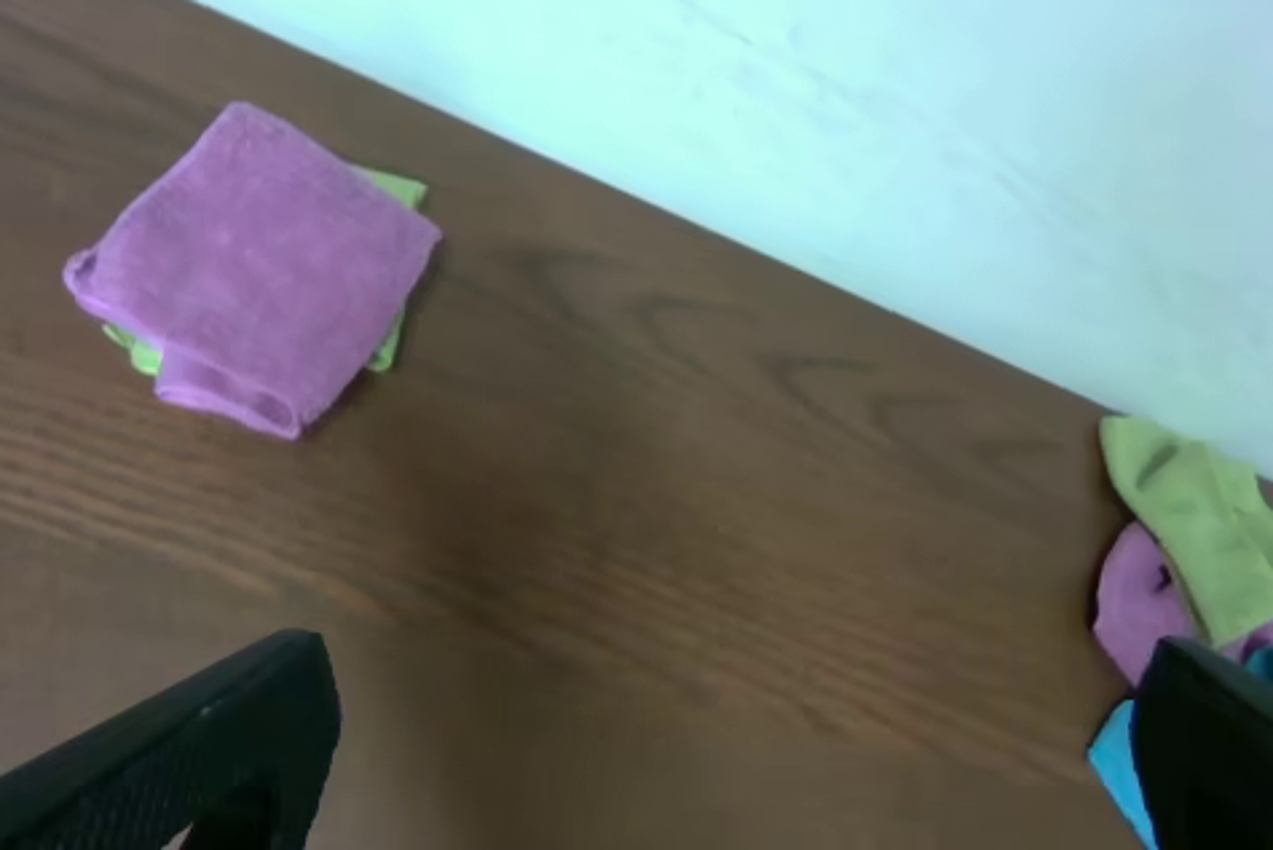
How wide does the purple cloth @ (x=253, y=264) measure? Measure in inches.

5.6 inches

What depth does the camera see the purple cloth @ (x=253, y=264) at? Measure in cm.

43.0 centimeters

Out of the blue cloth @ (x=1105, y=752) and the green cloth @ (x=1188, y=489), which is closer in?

The blue cloth

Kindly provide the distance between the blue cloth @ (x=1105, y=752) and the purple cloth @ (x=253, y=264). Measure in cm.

62.8 centimeters

